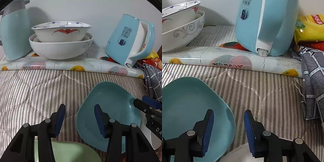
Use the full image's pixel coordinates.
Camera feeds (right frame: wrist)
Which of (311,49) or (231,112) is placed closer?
(231,112)

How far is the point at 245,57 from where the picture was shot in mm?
200

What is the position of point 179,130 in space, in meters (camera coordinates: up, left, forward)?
(-0.078, 0.097, 0.135)

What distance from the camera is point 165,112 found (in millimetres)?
145

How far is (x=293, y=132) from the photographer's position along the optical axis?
0.512 feet

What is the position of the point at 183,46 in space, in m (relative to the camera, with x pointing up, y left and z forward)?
(0.085, 0.143, 0.225)

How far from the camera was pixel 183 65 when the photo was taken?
0.213m

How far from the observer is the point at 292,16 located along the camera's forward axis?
0.566 feet

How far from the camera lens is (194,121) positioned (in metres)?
0.145

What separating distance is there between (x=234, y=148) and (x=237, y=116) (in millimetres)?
52

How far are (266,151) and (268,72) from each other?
0.169 m

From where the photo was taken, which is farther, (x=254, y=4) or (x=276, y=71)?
(x=276, y=71)

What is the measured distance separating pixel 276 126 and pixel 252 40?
168 millimetres

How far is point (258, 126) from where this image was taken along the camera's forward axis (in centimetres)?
8.8

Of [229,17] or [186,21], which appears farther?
[229,17]

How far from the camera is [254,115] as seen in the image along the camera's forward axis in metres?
0.169

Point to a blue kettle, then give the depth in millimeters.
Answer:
[267, 11], 115 millimeters

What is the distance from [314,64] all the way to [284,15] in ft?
0.326
